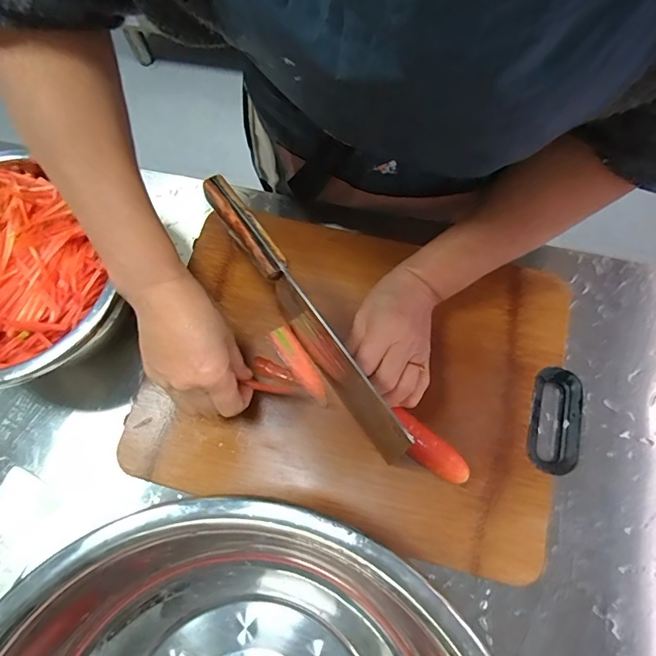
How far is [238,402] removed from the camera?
35.9cm

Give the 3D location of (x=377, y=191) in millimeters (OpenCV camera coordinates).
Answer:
(47, -129, 421)

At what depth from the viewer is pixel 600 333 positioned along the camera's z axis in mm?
459

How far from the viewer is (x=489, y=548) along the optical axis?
14.98 inches

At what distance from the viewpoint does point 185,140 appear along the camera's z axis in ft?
4.478

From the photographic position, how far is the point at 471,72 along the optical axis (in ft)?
0.684

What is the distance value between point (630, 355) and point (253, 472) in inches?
15.49

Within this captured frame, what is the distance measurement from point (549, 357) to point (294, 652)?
1.159 feet

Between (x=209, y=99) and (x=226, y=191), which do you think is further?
(x=209, y=99)

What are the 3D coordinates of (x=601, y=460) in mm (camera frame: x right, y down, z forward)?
(263, 127, 428)

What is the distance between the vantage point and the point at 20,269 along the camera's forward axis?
0.385m

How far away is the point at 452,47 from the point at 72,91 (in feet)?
0.782

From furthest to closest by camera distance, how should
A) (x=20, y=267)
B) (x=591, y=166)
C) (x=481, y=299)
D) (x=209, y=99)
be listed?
(x=209, y=99) → (x=481, y=299) → (x=20, y=267) → (x=591, y=166)

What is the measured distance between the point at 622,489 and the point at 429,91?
0.403 m

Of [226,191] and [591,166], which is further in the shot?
[226,191]

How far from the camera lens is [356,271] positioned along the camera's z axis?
459 millimetres

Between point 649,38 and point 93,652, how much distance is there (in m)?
0.516

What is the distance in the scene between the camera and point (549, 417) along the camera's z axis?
1.445 feet

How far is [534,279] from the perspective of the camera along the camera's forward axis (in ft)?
1.528

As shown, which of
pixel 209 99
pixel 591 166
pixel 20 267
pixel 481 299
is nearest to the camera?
pixel 591 166

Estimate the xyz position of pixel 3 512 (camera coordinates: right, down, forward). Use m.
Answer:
(-0.308, 0.176, 0.422)

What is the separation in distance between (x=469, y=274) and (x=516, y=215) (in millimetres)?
62
